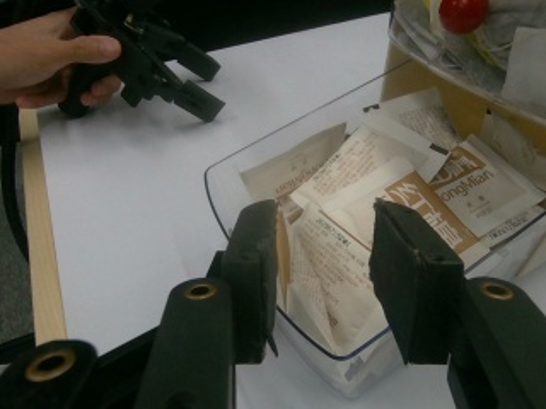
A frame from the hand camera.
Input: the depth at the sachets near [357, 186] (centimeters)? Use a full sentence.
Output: Looking through the camera, the sachets near [357, 186] is about 18 centimeters away.
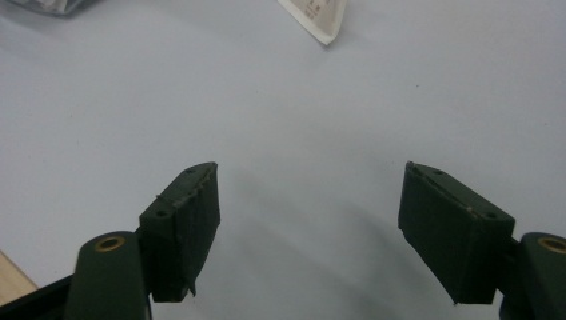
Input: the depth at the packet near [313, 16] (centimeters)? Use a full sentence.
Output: Looking through the camera, the packet near [313, 16] is about 19 centimeters away.
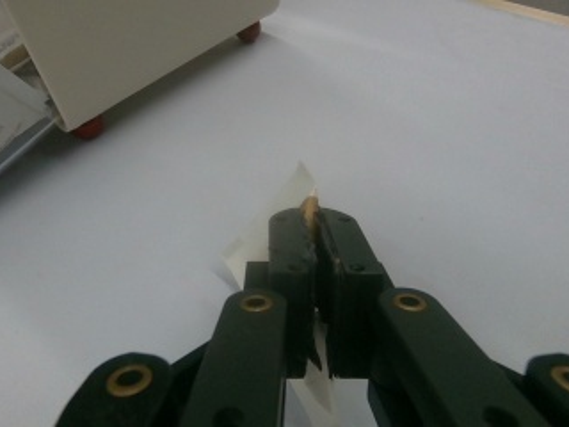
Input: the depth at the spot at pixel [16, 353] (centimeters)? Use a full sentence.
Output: Looking through the camera, the spot at pixel [16, 353] is about 13 centimeters away.
